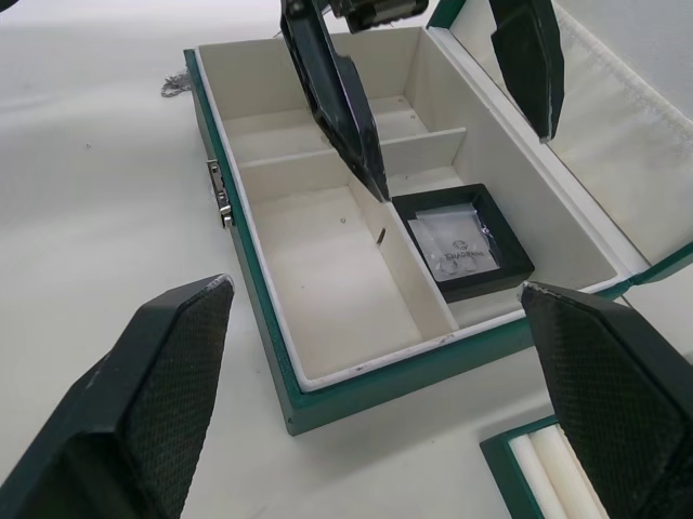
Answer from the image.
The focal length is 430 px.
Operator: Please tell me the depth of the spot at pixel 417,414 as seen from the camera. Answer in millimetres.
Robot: 212 mm.
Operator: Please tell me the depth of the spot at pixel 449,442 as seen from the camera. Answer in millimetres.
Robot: 207 mm.
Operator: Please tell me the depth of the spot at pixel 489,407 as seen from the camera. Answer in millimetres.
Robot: 220 mm.
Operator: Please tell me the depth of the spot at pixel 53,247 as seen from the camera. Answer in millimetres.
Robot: 234 mm.
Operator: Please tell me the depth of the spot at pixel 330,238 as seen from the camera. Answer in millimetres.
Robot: 257 mm.
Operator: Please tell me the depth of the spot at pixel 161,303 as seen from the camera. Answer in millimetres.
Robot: 78 mm.
